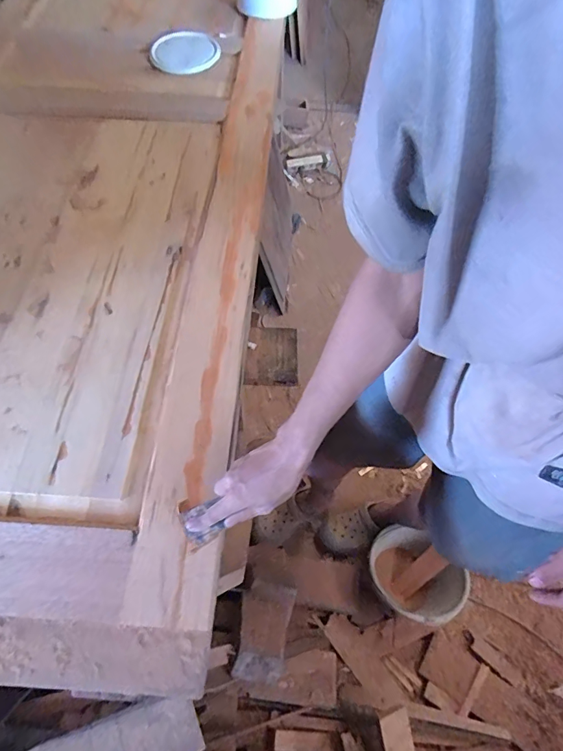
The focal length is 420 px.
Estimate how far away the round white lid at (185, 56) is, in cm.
107.4
